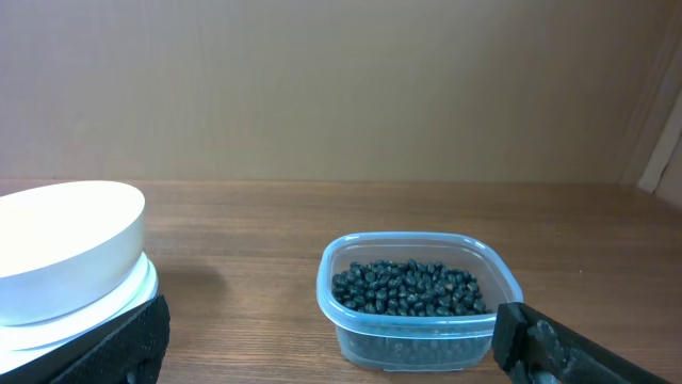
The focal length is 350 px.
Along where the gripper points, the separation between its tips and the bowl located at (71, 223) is 10.0 inches.
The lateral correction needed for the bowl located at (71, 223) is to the left.
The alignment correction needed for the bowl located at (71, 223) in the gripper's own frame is 11.6 inches to the left and 4.6 inches down.
